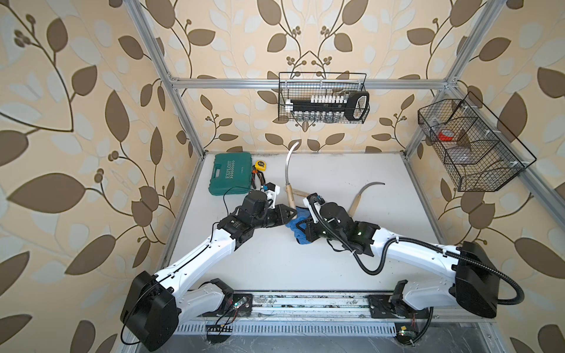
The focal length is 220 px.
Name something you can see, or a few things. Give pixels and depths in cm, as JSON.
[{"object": "red item in basket", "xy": [441, 137], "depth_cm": 82.8}, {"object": "yellow tape measure", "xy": [260, 165], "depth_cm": 114.6}]
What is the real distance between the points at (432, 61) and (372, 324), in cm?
101.3
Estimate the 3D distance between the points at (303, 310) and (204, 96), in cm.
97.5
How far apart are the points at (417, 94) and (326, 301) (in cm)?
96.7
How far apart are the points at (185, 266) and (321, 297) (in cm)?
52.5
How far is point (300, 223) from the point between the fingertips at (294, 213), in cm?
4.6
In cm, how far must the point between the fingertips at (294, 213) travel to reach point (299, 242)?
11.7
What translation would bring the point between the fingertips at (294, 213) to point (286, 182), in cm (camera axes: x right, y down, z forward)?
-2.9, -11.0, 3.3
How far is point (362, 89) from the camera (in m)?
0.928
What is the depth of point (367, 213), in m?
0.984
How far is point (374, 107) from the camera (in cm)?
103.8
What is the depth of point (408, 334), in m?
0.724
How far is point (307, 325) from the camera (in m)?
0.723
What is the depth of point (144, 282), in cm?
41.8
